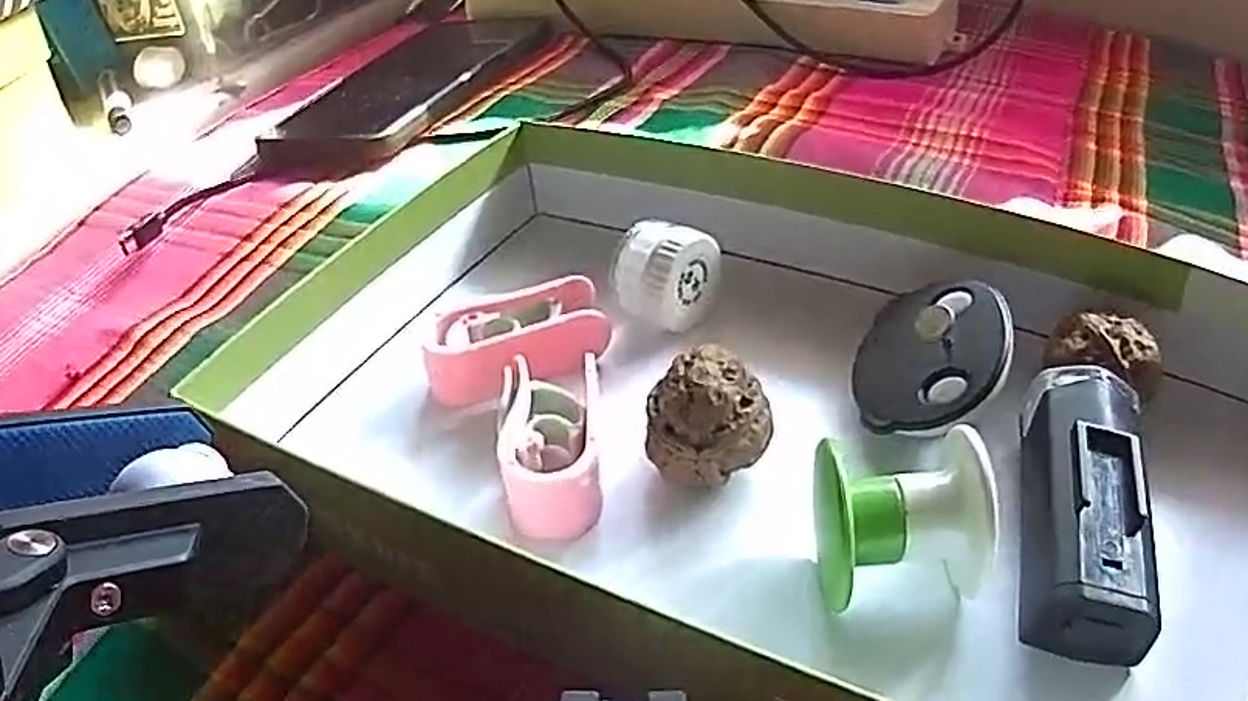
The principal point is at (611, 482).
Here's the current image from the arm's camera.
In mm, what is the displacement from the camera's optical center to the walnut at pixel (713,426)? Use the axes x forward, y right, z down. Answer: [194, 21, -11]
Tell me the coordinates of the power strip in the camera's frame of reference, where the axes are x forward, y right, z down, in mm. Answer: [373, 119, -207]
